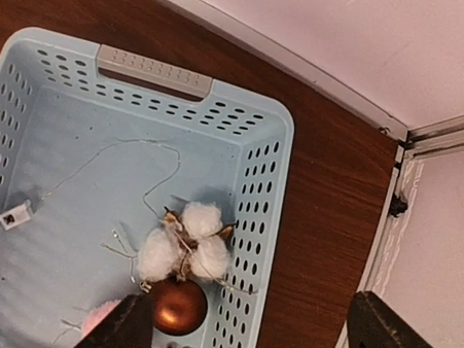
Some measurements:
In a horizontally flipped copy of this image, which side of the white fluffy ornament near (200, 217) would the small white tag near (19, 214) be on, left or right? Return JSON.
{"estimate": "right"}
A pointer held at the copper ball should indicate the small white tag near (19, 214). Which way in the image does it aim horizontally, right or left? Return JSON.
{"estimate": "left"}
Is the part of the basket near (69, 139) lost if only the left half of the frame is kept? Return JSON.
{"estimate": "no"}
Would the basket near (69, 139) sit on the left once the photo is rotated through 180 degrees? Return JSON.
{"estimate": "no"}
